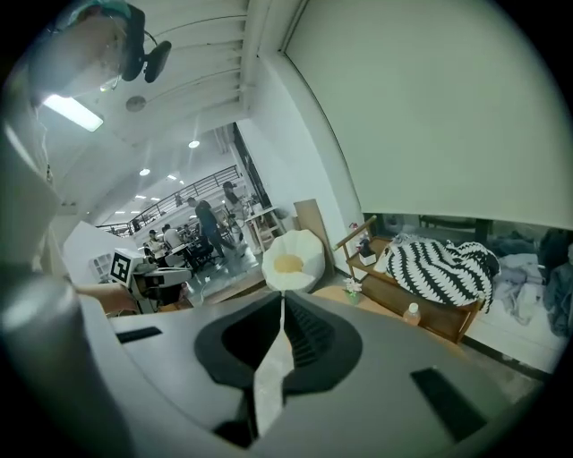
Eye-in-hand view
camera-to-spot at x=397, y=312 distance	49 cm
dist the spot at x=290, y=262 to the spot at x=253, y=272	82 cm
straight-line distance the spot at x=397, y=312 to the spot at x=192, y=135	304 cm
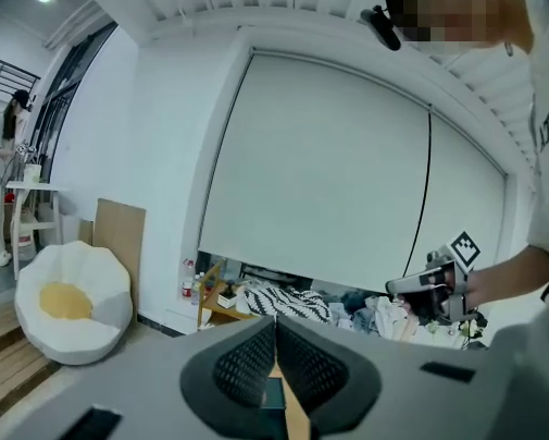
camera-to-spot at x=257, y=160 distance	121 cm
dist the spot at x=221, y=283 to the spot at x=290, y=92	155 cm
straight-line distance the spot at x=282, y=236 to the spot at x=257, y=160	60 cm
